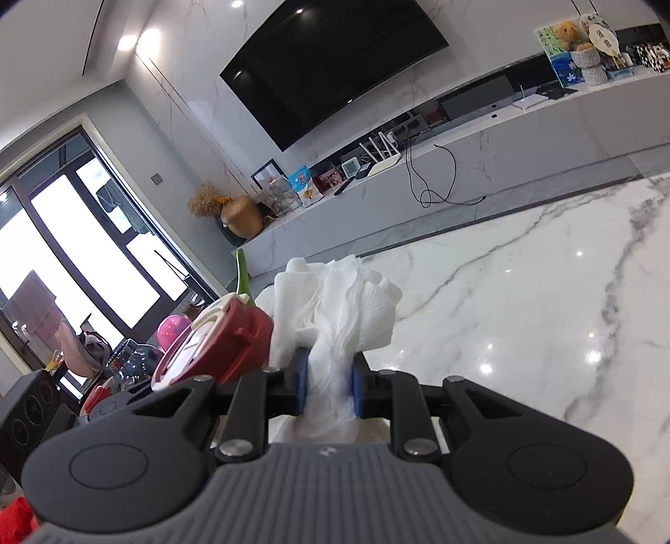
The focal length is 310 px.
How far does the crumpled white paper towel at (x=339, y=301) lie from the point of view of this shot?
approx. 127 millimetres
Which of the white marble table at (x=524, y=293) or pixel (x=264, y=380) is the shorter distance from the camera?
pixel (x=264, y=380)
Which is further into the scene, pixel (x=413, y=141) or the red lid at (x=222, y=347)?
pixel (x=413, y=141)
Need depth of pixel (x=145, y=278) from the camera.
approx. 3127 millimetres
